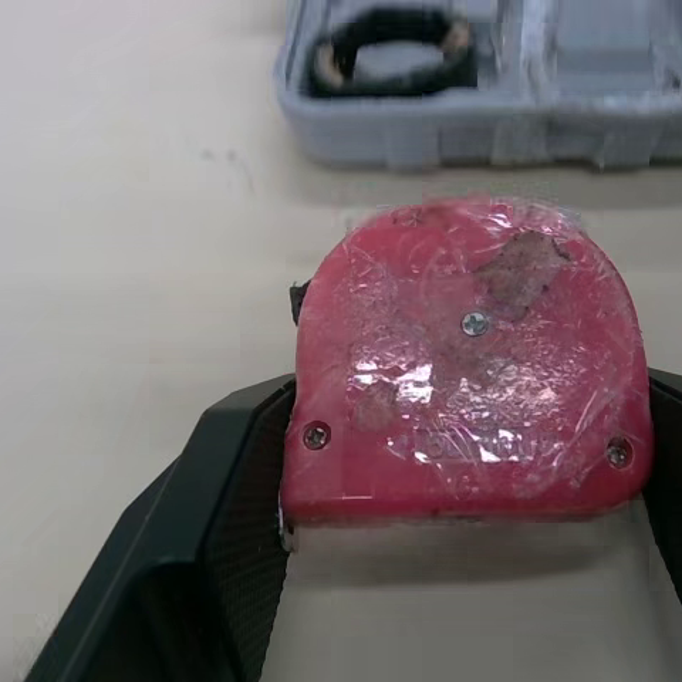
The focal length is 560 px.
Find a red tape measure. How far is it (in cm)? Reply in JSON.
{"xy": [465, 357], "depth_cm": 8.7}
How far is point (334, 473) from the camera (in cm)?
8.0
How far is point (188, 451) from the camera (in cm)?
7.3
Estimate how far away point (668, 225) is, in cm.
12.7
